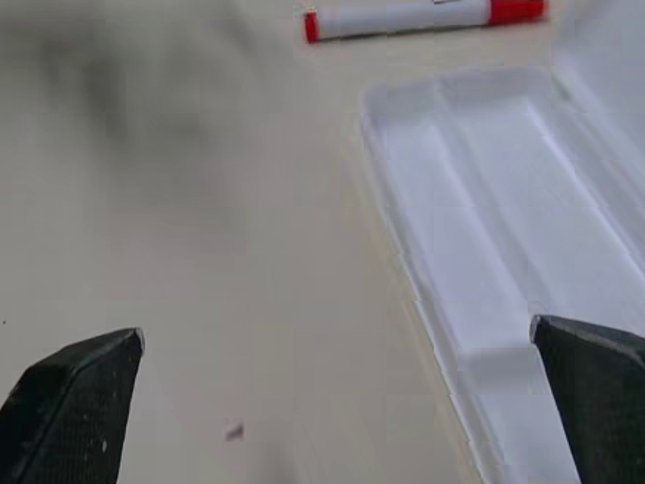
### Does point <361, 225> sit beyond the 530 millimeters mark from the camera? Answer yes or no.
No.

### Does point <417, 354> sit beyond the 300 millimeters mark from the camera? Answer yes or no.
No.

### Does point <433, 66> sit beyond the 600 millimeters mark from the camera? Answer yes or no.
No.

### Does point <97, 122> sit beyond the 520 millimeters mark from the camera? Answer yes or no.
No.

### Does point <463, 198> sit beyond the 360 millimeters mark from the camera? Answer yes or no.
No.

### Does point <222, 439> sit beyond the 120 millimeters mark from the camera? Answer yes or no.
Yes.

